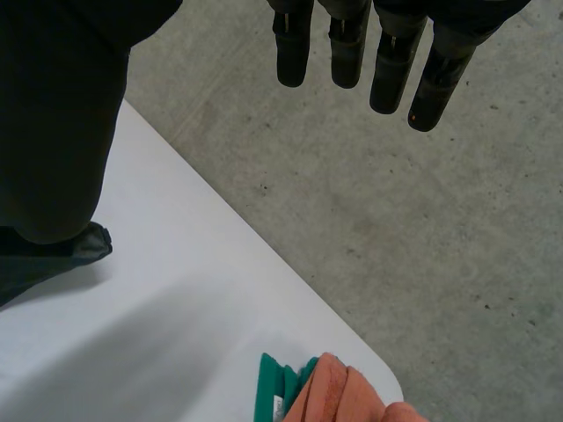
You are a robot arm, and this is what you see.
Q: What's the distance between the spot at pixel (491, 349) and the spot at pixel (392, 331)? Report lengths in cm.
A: 16.9 cm
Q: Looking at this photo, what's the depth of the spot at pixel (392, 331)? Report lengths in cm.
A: 65.2 cm
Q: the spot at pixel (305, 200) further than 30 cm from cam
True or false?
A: true
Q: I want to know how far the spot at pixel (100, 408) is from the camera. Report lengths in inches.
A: 9.4 in
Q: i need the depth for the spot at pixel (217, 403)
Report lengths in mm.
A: 312 mm
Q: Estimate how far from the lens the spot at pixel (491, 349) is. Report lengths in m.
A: 0.611 m
